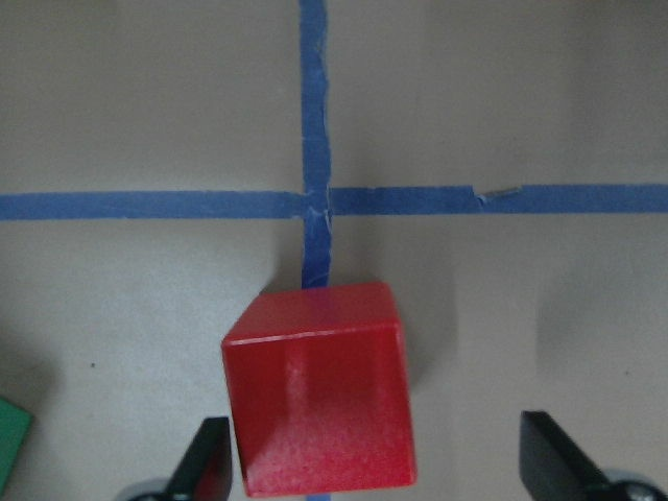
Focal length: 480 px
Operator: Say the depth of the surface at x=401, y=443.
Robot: The camera is 132 mm from the surface at x=401, y=443.
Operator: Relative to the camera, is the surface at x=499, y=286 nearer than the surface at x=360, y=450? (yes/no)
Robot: No.
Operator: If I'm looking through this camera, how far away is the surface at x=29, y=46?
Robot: Roughly 167 mm from the viewpoint.
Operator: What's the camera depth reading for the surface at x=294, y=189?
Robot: 171 mm from the camera.
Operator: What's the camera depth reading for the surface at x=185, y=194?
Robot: Close to 173 mm.
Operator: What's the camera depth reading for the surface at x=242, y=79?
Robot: About 165 mm from the camera.
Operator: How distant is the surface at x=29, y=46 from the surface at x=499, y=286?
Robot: Close to 186 mm.
